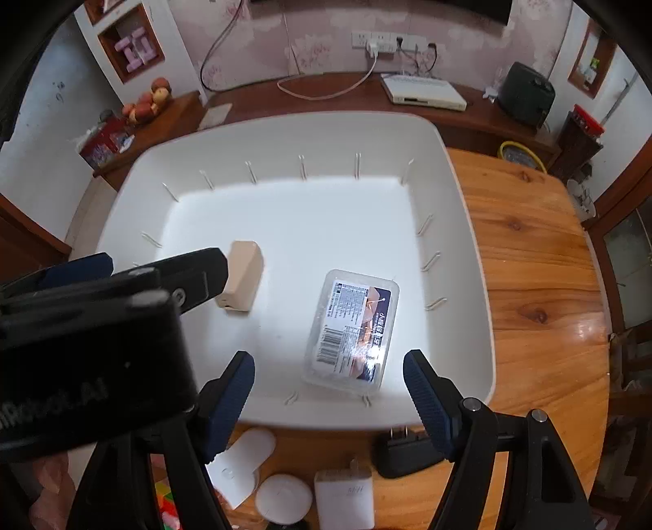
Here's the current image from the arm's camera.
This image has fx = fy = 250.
distance from point column 387, row 452 to point column 320, row 448, in cm? Answer in JSON.
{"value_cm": 5.7}
Where along the depth axis is point column 216, row 367, counting from the camera, in cm? Answer in JSON.
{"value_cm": 20.0}
I want the one farther from the camera, point column 441, row 429 or point column 387, row 452. Answer in JSON.
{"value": "point column 387, row 452"}
